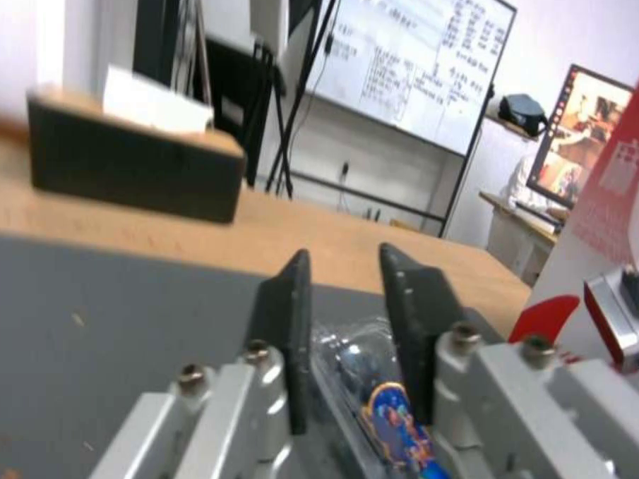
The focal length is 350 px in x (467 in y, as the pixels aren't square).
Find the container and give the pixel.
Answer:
(395, 413)

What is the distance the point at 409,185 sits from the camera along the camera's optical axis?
3050 mm

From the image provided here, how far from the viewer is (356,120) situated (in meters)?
2.776

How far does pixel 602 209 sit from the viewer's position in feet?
1.168

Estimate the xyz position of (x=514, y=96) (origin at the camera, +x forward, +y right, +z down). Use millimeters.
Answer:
(2795, 1586, -870)

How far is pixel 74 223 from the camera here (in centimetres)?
35.8

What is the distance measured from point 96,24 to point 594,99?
1599mm

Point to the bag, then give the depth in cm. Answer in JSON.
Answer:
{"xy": [613, 202], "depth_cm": 34.4}

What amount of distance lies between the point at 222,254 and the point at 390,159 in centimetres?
267.9

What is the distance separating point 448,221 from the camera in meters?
2.977

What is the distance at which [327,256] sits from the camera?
20.21 inches

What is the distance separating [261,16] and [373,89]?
1478mm

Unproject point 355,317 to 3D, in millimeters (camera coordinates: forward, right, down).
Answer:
(404, 43, 69)

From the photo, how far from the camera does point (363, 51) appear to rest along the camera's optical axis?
2.425m

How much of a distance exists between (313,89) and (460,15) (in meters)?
1.148

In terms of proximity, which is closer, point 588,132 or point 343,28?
point 588,132

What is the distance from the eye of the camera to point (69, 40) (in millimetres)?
499

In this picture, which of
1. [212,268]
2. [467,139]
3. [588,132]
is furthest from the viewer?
[467,139]

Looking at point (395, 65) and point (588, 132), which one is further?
point (395, 65)
